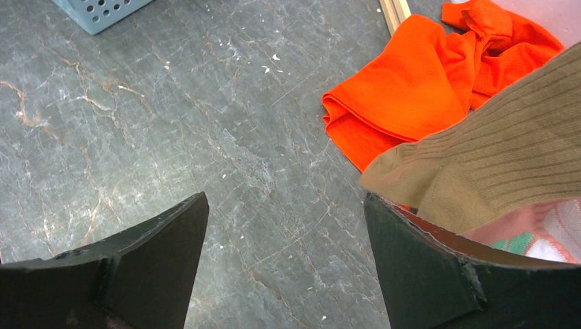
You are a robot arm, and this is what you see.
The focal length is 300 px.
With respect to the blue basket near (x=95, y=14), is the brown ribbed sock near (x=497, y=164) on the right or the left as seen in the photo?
right
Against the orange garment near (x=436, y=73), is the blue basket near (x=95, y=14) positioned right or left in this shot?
left
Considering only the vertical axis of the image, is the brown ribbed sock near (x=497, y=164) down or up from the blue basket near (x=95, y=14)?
down
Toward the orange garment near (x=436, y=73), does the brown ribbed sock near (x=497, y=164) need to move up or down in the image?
up
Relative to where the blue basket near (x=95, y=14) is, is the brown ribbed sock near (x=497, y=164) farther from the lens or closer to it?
closer
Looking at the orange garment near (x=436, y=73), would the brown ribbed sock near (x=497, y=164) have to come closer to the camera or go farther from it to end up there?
farther
